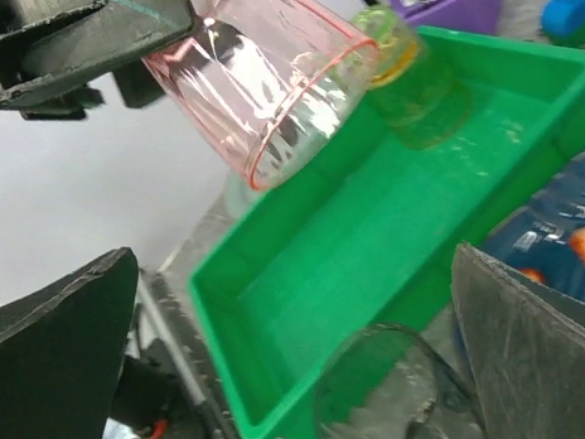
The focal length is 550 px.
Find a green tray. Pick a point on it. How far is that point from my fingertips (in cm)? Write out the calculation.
Where the fingertips would meet: at (292, 258), depth ≈ 14.9 cm
Green tray: at (332, 263), depth ≈ 53.7 cm
Ahead = object depth - fingertip depth = 53.7 - 14.9 = 38.8 cm
Right of the fingertips ≈ 3.6 cm
Down from the fingertips ≈ 5.0 cm
Total distance = √(ahead² + right² + down²) = √(38.8² + 3.6² + 5.0²) = 39.3 cm
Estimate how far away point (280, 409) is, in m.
0.379
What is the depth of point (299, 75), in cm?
21.5
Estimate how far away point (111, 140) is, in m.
0.785
